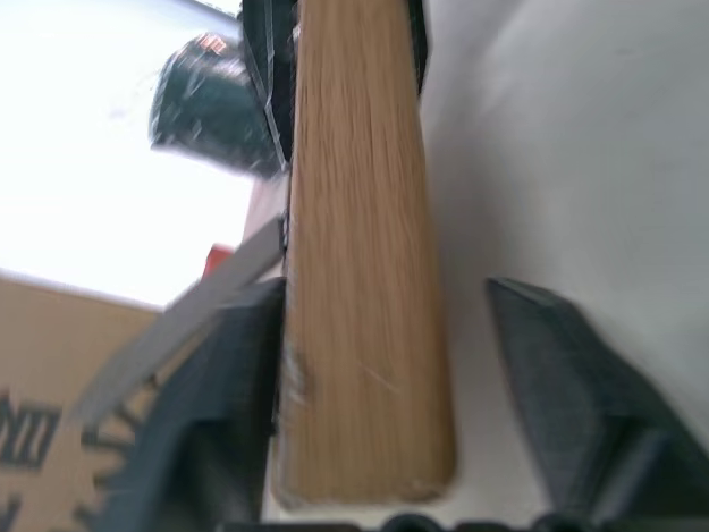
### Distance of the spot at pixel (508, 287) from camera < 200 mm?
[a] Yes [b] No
a

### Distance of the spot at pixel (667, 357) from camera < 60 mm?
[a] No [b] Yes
a

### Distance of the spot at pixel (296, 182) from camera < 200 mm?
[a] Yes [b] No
a

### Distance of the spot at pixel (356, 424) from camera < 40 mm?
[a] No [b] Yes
a

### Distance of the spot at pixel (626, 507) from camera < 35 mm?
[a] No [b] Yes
a

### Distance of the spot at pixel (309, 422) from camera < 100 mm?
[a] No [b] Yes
b

